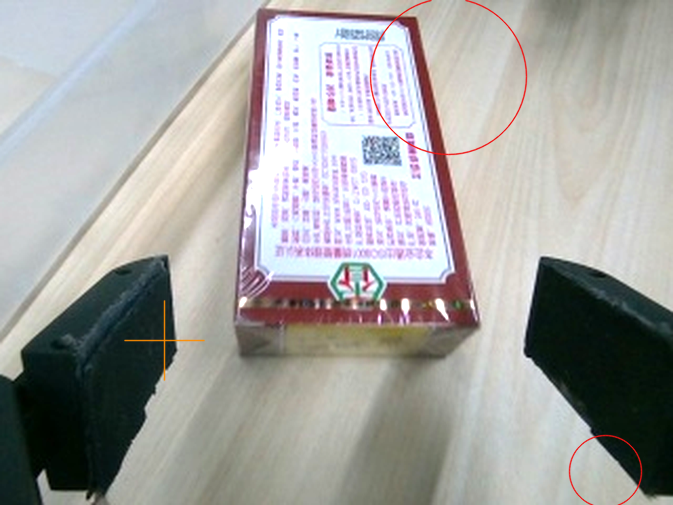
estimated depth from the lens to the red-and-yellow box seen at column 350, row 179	5.0 inches.
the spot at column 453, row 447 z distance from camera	4.8 inches.
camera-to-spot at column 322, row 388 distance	4.9 inches.
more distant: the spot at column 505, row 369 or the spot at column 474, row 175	The spot at column 474, row 175.
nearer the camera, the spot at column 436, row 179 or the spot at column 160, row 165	The spot at column 436, row 179.
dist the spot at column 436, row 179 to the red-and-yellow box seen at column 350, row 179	1.0 inches.
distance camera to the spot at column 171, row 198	5.8 inches.
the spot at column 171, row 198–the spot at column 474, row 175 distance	4.2 inches.
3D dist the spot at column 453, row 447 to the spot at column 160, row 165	4.9 inches.
